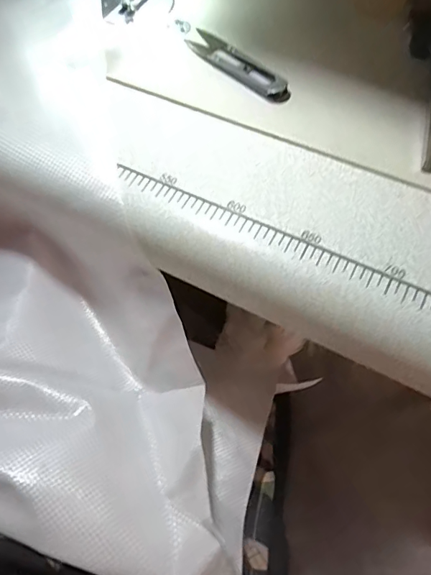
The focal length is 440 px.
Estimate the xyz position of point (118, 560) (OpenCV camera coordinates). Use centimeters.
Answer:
(-5.6, 15.8, 25.7)

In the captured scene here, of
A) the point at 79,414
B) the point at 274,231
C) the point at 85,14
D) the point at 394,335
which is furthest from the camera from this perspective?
the point at 85,14

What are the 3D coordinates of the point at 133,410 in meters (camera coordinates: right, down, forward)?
(-0.064, 0.096, 0.347)

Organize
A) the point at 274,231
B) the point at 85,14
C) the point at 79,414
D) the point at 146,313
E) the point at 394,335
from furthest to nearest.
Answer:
the point at 85,14 → the point at 146,313 → the point at 79,414 → the point at 274,231 → the point at 394,335

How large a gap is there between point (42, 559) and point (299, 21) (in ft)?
1.370

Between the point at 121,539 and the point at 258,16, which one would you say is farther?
the point at 258,16

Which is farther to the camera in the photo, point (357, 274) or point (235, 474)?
point (235, 474)

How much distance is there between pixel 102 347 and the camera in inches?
14.51

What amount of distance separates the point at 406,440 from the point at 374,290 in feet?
1.703

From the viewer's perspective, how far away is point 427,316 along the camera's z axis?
240 millimetres

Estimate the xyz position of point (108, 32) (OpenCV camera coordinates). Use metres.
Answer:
(-0.088, -0.208, 0.363)

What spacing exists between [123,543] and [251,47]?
36.7 cm

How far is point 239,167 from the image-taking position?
29.1cm

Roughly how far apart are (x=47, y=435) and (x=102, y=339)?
0.100m

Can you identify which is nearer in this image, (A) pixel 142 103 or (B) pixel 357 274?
(B) pixel 357 274

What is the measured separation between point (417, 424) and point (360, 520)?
170 millimetres

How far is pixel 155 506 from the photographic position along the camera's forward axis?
0.948 ft

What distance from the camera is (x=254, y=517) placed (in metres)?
0.366

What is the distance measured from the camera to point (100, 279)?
36.7 cm

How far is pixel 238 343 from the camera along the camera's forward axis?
44.8 cm

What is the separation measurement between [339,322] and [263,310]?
4.6 cm

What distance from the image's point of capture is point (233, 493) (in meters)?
0.347

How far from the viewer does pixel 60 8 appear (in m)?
0.377
